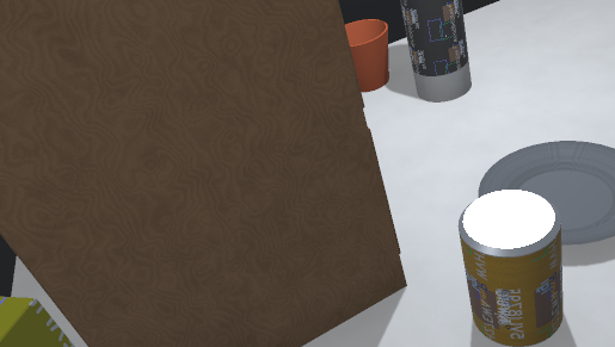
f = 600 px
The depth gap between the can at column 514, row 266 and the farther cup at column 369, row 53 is 427 millimetres.
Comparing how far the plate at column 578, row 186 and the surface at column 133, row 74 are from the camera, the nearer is the surface at column 133, row 74.
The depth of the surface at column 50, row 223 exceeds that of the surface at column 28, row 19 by 54 millimetres.
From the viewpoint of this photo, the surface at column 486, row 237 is 426 millimetres away.
